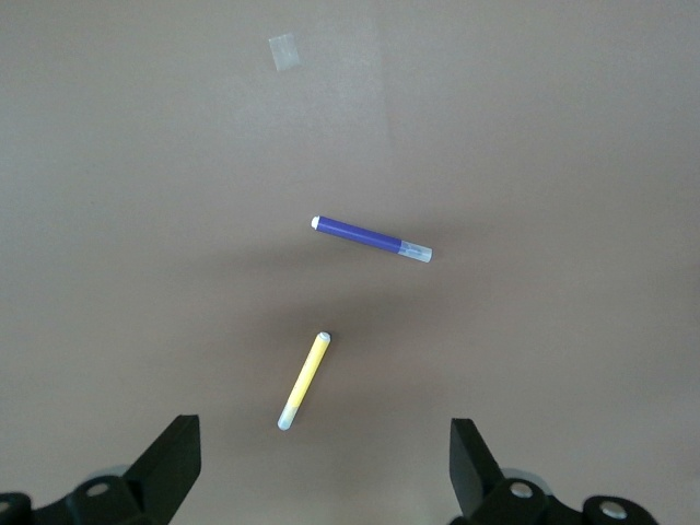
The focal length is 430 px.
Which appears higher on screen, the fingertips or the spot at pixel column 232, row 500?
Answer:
In the photo, the fingertips appear higher than the spot at pixel column 232, row 500.
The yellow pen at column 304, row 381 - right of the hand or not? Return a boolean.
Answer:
false
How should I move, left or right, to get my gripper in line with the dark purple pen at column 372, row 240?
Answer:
Right.
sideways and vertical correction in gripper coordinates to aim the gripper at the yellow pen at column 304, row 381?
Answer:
It's 4.7 centimeters left and 9.9 centimeters down in the gripper's frame.
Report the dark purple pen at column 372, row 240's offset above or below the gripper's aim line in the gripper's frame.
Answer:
It's 6.5 centimeters up in the gripper's frame.
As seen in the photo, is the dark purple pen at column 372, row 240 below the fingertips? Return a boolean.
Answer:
False.
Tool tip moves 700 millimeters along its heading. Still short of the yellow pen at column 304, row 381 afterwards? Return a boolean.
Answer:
false
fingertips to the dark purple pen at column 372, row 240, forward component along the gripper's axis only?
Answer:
Around 29.8 centimeters to go.
